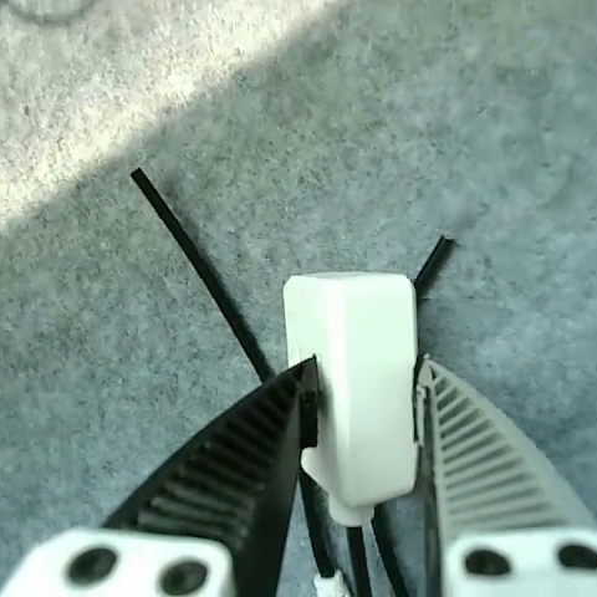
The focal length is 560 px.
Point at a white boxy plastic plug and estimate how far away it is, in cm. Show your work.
Location: (347, 328)
Opposite edges: (348, 273), (359, 507)
Apparent size = sqrt((359 - 348)^2 + (507 - 273)^2) = 234 px
True size: about 5.2 cm
Distance = focal length * true size / apparent size = 560 * 5.2 / 234 = 12.4 cm
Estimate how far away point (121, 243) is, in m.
0.165
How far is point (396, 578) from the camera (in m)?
0.172
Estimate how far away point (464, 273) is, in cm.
13.5
